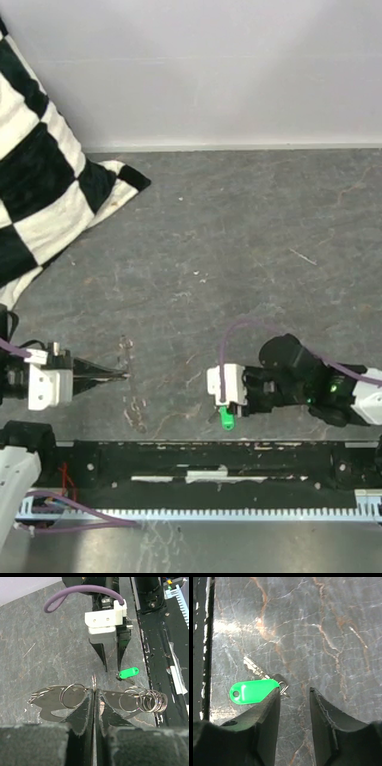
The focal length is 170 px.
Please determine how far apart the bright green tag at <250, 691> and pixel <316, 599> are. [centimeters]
about 12.2 centimetres
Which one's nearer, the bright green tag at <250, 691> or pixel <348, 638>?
the bright green tag at <250, 691>
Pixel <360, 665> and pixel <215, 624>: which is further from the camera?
pixel <360, 665>
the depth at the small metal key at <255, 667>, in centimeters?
about 17.3 centimetres
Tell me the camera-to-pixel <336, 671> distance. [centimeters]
about 19.0 centimetres
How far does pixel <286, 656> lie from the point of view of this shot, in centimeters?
about 18.0 centimetres
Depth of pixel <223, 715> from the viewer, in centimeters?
about 16.6 centimetres
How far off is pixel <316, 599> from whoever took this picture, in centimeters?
about 18.8 centimetres
